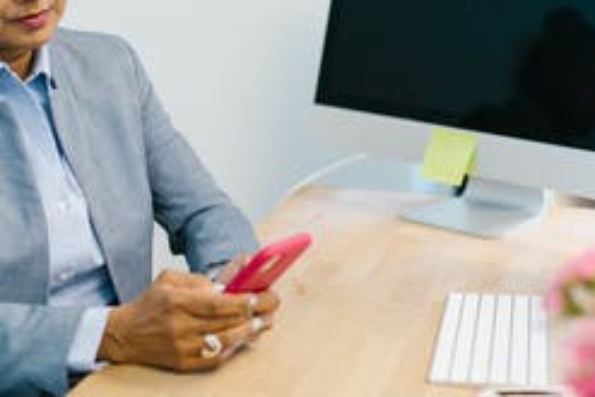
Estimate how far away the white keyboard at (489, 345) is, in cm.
126.1
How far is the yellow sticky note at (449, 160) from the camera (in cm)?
172.5
